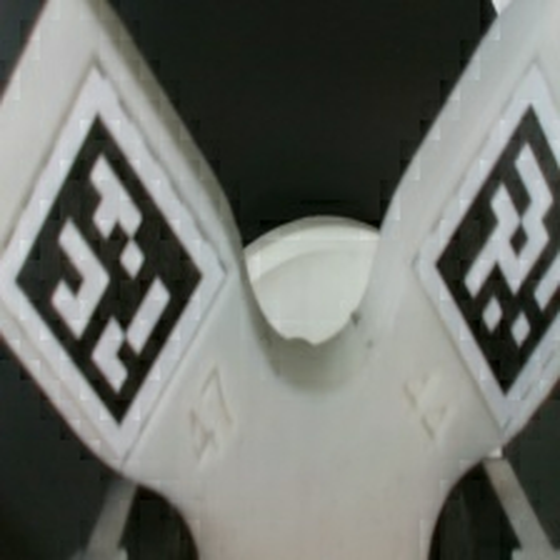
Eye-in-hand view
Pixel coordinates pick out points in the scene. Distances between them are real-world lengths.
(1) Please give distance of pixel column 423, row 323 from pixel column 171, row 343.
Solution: 4.1 cm.
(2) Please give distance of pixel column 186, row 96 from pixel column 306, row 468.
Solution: 14.2 cm.
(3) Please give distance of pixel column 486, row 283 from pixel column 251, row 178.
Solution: 14.2 cm.
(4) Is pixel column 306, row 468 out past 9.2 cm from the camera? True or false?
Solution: False.
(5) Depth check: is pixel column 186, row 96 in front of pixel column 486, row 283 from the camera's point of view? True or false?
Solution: False.
